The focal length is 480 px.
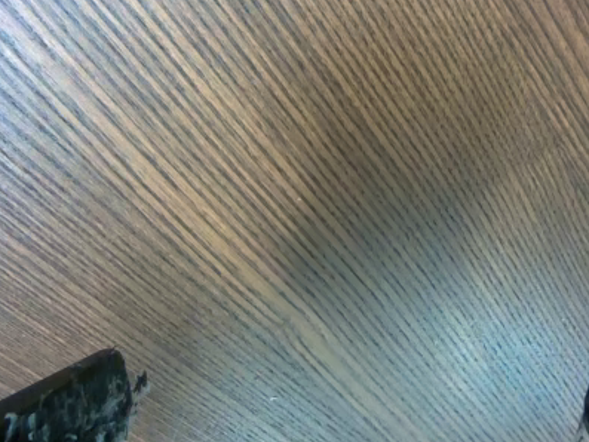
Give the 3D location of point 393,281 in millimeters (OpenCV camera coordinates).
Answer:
(30, 18, 143)

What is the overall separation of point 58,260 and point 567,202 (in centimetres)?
14.4

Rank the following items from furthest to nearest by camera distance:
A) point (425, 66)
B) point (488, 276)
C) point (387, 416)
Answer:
point (387, 416), point (488, 276), point (425, 66)

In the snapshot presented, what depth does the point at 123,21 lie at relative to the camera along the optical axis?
0.369 ft

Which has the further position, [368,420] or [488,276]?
[368,420]

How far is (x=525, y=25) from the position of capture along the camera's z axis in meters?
0.113

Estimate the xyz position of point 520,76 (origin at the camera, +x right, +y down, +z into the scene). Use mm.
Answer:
(59, -38, 118)

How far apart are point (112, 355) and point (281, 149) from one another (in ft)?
0.199

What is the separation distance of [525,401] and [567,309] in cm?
4.1

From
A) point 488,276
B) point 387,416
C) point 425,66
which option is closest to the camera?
point 425,66

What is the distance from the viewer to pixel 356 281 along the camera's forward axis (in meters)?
0.143

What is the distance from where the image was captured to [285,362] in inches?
6.09

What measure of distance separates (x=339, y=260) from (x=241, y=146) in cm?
4.3

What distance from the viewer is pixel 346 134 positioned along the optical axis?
0.124 meters

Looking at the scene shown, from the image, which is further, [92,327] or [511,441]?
[511,441]

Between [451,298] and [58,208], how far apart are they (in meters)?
0.113

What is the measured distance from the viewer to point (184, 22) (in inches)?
4.44

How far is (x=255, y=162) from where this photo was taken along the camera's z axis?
0.127 metres

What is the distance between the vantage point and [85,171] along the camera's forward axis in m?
0.127

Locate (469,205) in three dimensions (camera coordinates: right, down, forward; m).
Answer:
(0.050, -0.004, 0.133)

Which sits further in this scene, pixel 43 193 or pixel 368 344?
pixel 368 344

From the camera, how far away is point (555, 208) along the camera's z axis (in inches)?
5.28

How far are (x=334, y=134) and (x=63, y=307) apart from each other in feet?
0.293
